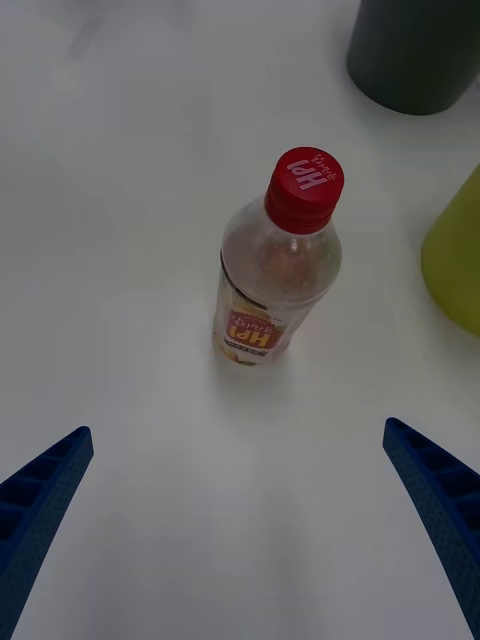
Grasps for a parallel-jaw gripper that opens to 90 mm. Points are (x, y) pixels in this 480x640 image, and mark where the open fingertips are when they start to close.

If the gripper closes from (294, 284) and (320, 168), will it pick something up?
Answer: Yes

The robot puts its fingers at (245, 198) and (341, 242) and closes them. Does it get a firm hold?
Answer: Yes

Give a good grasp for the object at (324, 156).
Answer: [[223, 216], [357, 246]]

